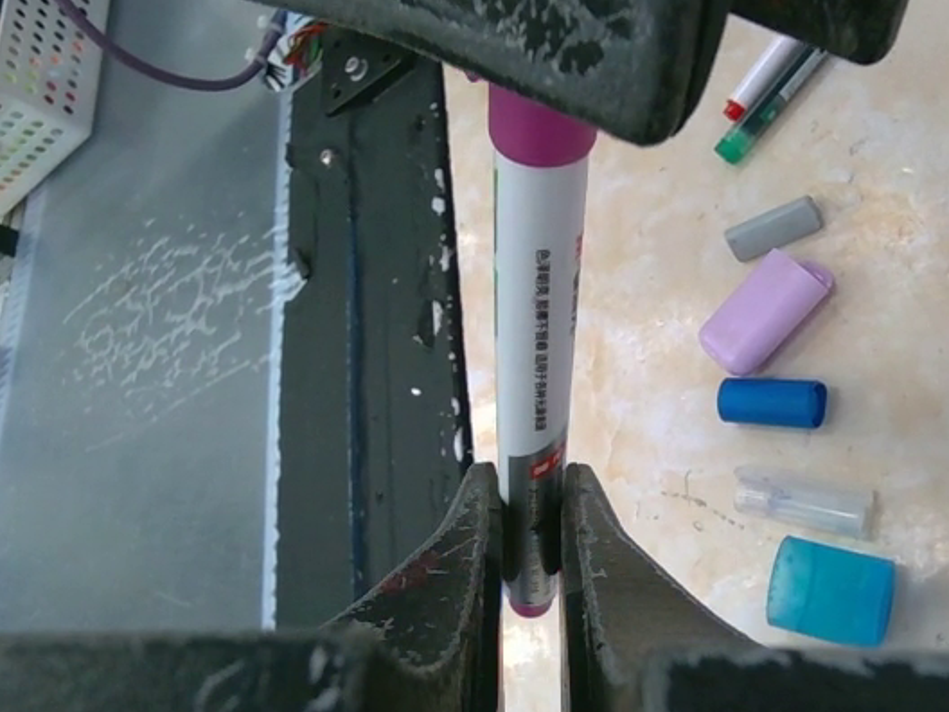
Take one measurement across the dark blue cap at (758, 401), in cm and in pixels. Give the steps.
True size ≈ 3.4 cm
Edge pixels: (716, 399), (827, 405)
Size in pixels = sqrt((827 - 716)^2 + (405 - 399)^2) = 111 px
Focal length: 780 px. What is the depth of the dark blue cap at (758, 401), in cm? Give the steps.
Depth = focal length * true size / size in pixels = 780 * 3.4 / 111 = 23.9 cm
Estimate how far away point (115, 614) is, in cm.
44.0
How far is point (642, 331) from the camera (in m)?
0.29
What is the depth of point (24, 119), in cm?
64.7
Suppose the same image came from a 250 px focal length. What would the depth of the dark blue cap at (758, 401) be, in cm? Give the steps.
Depth = focal length * true size / size in pixels = 250 * 3.4 / 111 = 7.7 cm
